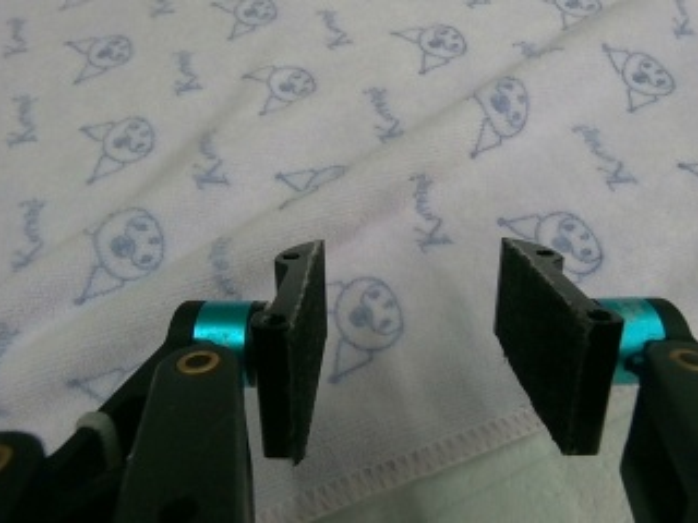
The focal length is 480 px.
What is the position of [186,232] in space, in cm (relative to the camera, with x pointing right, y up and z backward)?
(-4.8, 0.9, -14.2)

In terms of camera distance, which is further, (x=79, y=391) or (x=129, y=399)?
(x=79, y=391)

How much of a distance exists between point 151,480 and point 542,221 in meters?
0.118

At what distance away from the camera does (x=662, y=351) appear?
68mm

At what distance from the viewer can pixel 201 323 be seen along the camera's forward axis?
8.1cm

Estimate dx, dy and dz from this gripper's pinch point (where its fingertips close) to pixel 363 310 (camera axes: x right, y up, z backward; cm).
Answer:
(-0.9, -0.6, -1.2)

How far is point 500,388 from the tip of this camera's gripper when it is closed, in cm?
3.4

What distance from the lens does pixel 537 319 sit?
8.3cm

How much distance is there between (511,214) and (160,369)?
10.4 centimetres

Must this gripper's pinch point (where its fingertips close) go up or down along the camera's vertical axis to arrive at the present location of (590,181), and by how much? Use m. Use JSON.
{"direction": "up", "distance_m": 0.030}

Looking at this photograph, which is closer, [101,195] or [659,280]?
[659,280]

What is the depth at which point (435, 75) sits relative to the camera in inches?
6.63

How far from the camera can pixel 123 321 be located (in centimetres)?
12.9

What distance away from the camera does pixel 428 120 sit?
0.515 ft

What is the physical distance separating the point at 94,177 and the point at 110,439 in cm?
11.5

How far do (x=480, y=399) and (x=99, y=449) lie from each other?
80mm

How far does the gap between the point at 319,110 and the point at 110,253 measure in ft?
0.267

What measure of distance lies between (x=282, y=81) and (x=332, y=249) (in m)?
0.075

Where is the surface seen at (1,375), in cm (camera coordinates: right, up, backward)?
(-8.9, -2.9, -12.4)

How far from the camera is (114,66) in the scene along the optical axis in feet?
0.608

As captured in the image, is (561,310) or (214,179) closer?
(561,310)

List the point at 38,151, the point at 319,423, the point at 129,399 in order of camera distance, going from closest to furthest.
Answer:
the point at 129,399 < the point at 319,423 < the point at 38,151

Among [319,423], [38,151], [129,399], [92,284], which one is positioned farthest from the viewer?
[38,151]

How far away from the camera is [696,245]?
12.7cm

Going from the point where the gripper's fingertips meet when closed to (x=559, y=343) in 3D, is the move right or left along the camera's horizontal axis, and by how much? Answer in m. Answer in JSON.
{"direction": "right", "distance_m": 0.022}

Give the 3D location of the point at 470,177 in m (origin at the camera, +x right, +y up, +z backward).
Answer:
(0.037, 0.026, -0.144)

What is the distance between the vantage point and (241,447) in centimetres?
5.5
